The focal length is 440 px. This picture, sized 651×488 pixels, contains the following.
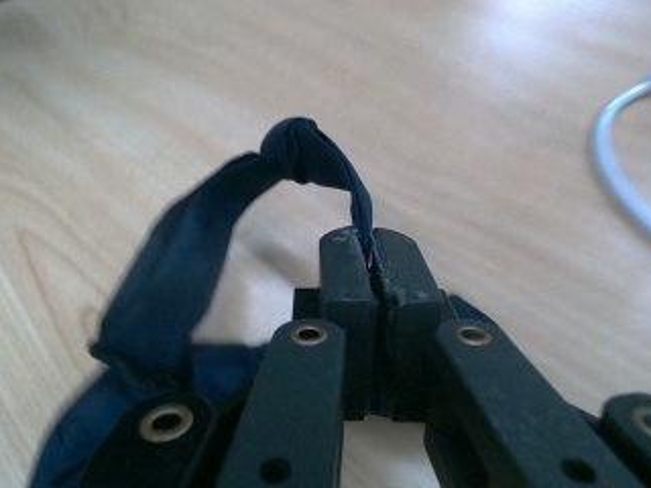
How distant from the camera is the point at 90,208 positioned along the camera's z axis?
174 millimetres

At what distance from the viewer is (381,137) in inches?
7.61

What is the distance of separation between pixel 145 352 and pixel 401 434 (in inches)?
2.82

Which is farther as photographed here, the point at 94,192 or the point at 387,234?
the point at 94,192

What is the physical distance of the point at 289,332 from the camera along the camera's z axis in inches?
2.84

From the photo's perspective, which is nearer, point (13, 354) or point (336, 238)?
point (336, 238)

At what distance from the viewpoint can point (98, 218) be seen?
170mm

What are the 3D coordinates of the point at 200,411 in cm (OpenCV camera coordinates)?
(-1.6, 2.2, 5.8)

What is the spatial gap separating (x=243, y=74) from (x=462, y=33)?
125 millimetres

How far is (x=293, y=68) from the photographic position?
230 mm

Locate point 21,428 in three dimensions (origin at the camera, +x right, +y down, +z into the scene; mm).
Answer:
(-84, 51, 123)

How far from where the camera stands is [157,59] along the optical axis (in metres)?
0.241

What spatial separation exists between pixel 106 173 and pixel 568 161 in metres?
0.192

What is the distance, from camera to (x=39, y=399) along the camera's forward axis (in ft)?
0.418

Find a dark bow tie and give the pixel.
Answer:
[173,295]

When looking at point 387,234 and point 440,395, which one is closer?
point 440,395

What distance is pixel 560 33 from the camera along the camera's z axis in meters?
0.242

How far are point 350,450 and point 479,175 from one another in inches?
4.55
